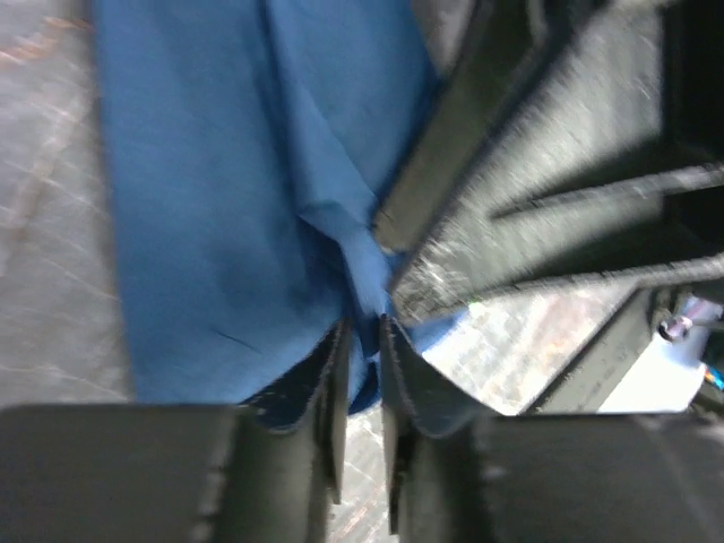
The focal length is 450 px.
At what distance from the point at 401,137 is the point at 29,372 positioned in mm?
124

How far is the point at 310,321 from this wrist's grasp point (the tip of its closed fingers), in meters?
0.021

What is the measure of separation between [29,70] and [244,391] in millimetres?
106

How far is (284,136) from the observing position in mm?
128

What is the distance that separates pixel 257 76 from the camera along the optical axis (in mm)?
117

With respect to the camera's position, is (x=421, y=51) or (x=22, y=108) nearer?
(x=22, y=108)

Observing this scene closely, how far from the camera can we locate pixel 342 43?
0.127 m

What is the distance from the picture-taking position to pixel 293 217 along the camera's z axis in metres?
0.139

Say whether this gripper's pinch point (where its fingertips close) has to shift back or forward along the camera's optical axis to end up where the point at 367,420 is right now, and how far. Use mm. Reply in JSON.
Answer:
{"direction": "forward", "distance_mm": 55}

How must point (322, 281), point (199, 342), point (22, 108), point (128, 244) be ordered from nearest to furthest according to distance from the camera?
point (22, 108) < point (128, 244) < point (199, 342) < point (322, 281)

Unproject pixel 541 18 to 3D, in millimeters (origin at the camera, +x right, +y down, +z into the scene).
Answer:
(50, -73, 126)

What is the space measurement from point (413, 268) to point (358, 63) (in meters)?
0.067

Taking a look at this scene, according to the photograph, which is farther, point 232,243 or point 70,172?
point 232,243

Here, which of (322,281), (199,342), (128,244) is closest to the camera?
(128,244)

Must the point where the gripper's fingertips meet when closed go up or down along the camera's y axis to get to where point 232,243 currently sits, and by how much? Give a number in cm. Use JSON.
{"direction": "up", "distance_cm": 2.7}

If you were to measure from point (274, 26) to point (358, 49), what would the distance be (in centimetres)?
2.8

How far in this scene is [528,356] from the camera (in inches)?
11.77

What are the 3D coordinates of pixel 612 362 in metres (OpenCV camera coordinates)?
(0.237, 0.087, 0.428)

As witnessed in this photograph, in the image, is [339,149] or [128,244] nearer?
[128,244]

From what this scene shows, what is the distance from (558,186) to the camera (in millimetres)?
103

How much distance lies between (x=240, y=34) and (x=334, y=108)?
0.034m

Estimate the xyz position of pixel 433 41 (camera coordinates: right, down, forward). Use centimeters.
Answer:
(2.2, -7.9, 15.1)

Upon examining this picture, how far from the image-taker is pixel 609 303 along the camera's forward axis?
36.9cm

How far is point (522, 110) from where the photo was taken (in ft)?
0.304

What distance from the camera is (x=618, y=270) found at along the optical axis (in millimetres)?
109

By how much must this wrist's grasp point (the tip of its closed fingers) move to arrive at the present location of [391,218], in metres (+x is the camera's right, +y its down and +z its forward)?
(0.010, -0.037, 0.003)

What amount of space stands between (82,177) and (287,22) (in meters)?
0.064
